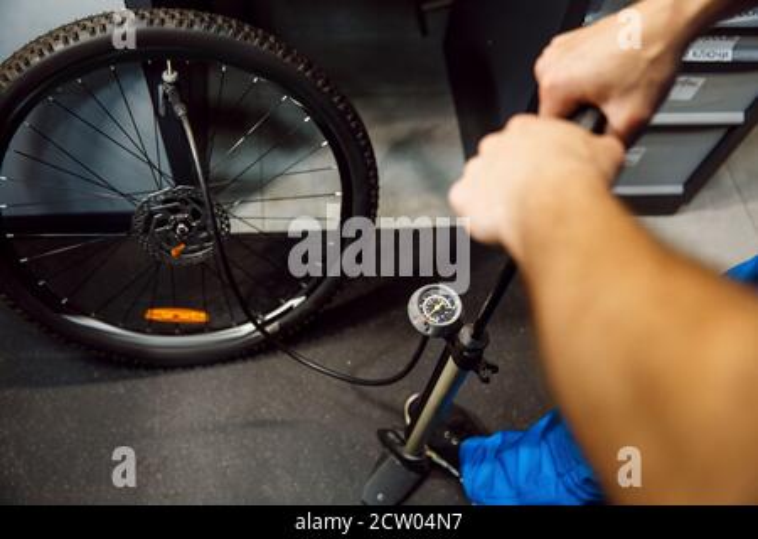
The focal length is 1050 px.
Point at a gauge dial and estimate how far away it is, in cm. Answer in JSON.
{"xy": [435, 310], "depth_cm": 136.9}
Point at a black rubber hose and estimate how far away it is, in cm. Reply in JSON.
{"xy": [236, 287], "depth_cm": 152.8}
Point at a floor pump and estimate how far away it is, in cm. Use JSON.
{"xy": [447, 374], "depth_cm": 142.4}
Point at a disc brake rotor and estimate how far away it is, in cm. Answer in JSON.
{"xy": [177, 226], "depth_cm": 160.1}
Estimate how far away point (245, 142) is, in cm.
198.6
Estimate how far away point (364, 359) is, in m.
1.78
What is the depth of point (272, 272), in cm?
186.1
